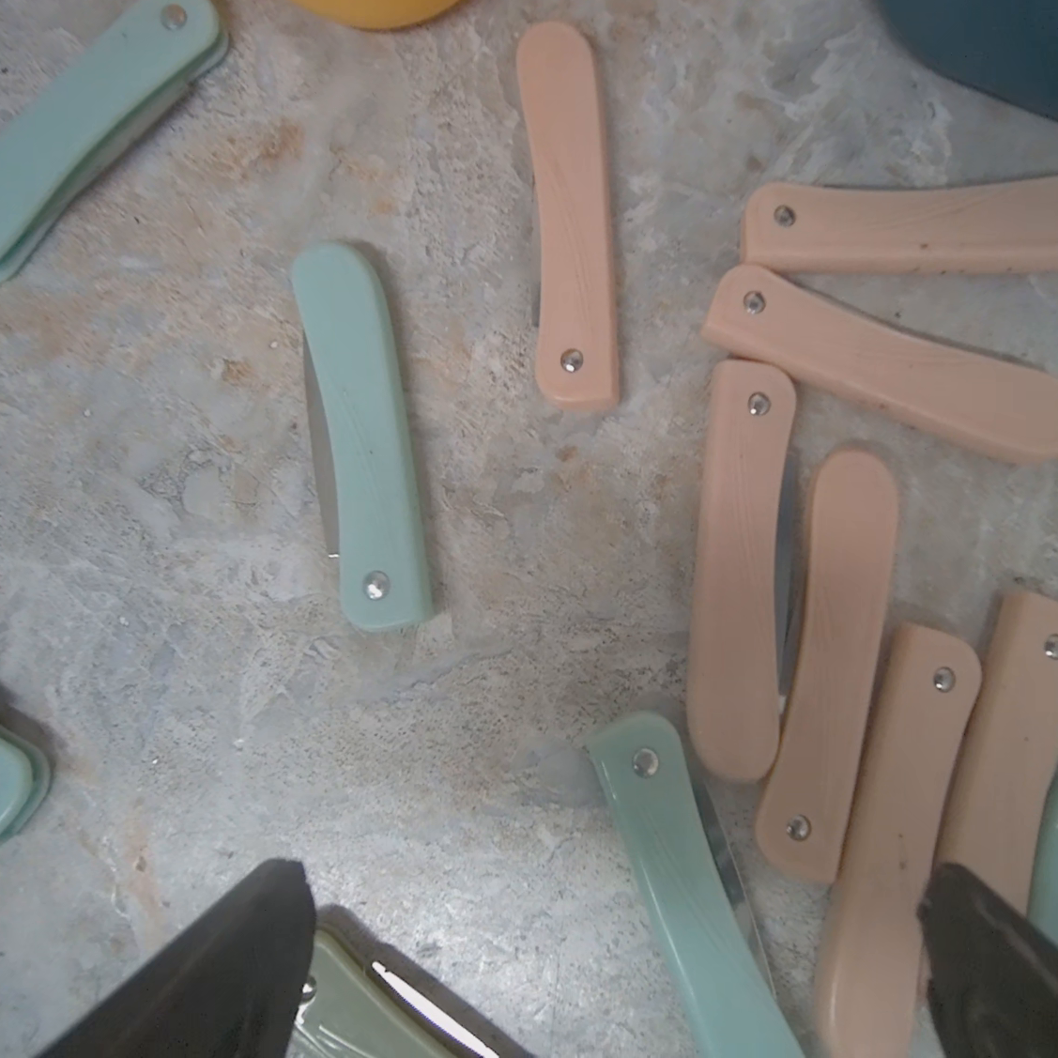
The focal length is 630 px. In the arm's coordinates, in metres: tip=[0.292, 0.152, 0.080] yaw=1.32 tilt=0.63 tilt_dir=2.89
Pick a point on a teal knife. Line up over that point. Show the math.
Teal knife: pixel (113, 93)
Where the gripper would land: (614, 788)
Error right in the picture: about -0.142 m
Error up in the picture: about 0.174 m
Picture right, in the arm's axes = (cos(yaw), sin(yaw)) = (cos(1.32), sin(1.32)) = (0.248, 0.969)
Picture up, in the arm's axes = (-sin(yaw), cos(yaw)) = (-0.969, 0.248)
Move = error right * picture right + error up * picture up = -0.142 * (0.248, 0.969) + 0.174 * (-0.969, 0.248) = (-0.204, -0.094) m
Target = tip + move = (0.292, 0.152) + (-0.204, -0.094) = (0.088, 0.058) m
Distance to move = sqrt((-0.204)^2 + (-0.094)^2) = 0.225 m
Already lined up (within 0.02 m)? 0.225 >= 0.02, so no
